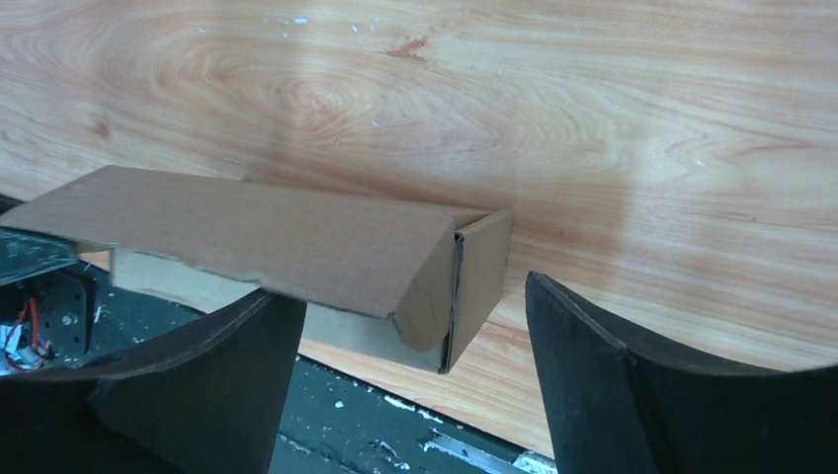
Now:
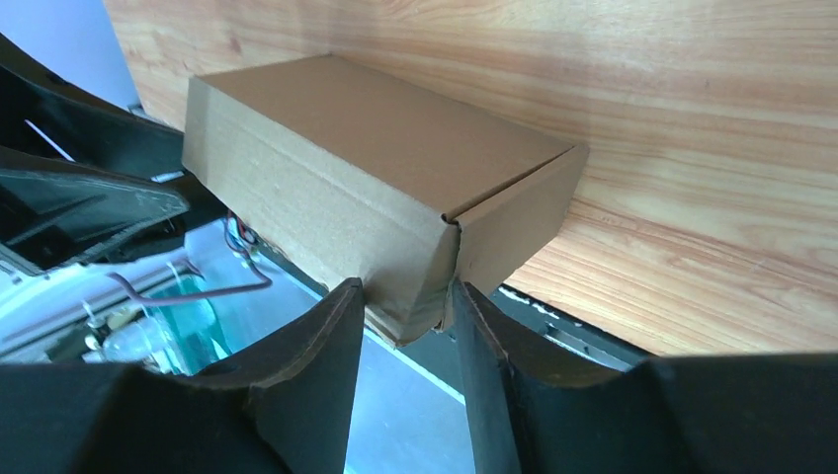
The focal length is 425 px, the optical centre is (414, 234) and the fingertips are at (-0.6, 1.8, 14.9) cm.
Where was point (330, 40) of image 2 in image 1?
[236, 149]
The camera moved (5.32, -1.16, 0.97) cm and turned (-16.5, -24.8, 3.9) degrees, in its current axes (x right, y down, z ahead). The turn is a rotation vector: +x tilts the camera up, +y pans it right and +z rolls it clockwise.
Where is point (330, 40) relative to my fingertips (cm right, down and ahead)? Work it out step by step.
Match in image 1: (236, 149)
Lens distortion: small
Corrected for the turn = (236, 149) rotated by (16.5, 24.8, -3.9) degrees = (414, 29)
Shift in x = 414 - 330 = 84 px
Pixels from centre = 414 - 414 = 0 px
Depth = (focal length * move right - pixels from centre * move ahead) / shift = (425 * 5.32 - 0 * 0.97) / 84 = (2261 - 0) / 84 = 2261 / 84 = 26.9 cm
Right of the camera = (x - centre x) * depth / focal length = (330 - 414) * 26.9 / 425 = -5.3 cm
Down from the camera = (y - centre y) * depth / focal length = (40 - 234) * 26.9 / 425 = -12.3 cm
Offset = (right, down, depth) - fingertips = (-5.3, -12.3, 26.9) - (-0.6, 1.8, 14.9) = (-4.7, -14.1, 12.0) cm
Between the fingers? no
